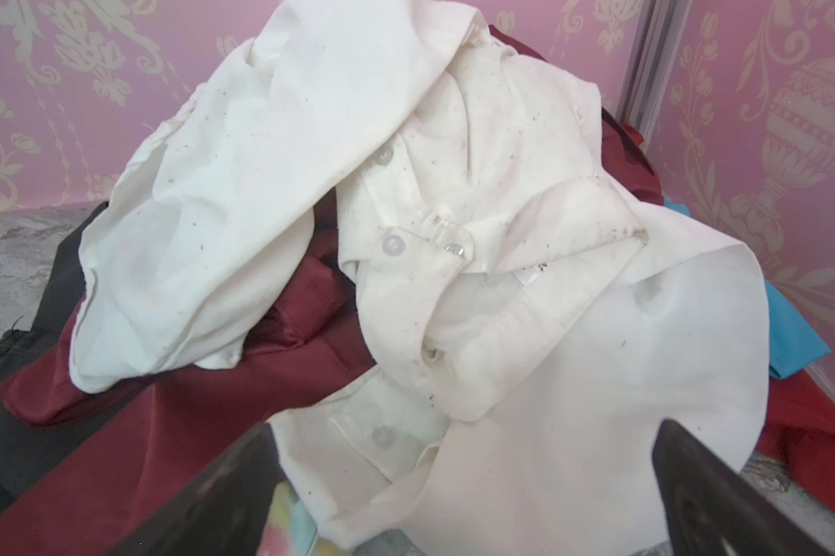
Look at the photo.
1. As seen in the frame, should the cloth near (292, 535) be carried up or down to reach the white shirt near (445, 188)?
up
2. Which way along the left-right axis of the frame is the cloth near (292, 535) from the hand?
left
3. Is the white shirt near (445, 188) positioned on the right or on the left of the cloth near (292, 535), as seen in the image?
right
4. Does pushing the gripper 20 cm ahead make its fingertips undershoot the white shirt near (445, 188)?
no
